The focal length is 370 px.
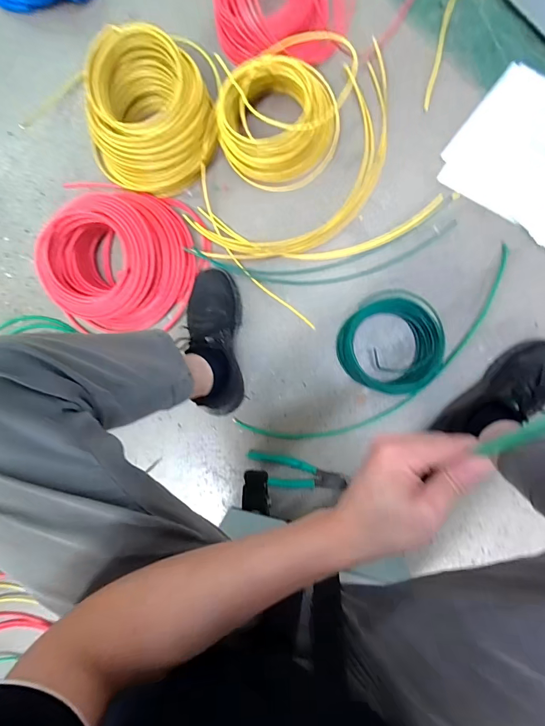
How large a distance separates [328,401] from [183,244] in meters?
0.419

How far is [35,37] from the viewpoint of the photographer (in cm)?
80.1

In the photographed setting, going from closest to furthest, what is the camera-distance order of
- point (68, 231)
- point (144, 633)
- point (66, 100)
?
point (144, 633) → point (68, 231) → point (66, 100)

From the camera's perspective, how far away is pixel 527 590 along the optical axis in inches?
12.26

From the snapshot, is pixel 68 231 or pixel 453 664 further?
pixel 68 231

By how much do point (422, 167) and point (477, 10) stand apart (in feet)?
0.962

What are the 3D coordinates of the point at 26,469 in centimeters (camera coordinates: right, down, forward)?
(-19.3, 8.3, 29.3)

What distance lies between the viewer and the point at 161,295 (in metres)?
0.722

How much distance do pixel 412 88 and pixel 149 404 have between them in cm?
74.1

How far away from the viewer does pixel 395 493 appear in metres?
0.263

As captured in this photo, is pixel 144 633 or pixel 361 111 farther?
pixel 361 111

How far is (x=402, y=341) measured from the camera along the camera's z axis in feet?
2.364

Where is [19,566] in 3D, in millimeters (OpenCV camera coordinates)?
(-212, 170, 313)

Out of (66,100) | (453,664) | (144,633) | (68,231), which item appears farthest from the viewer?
(66,100)

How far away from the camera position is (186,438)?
76.1 centimetres

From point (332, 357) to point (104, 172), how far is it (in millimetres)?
599

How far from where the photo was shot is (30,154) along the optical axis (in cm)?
81.8

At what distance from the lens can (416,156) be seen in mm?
711

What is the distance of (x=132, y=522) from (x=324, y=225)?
61.7 centimetres

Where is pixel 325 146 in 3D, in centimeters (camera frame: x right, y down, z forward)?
(10.0, -40.9, 70.7)

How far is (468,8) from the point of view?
69.1 cm

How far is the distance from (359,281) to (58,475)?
1.959 feet

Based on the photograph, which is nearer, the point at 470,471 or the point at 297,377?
the point at 470,471
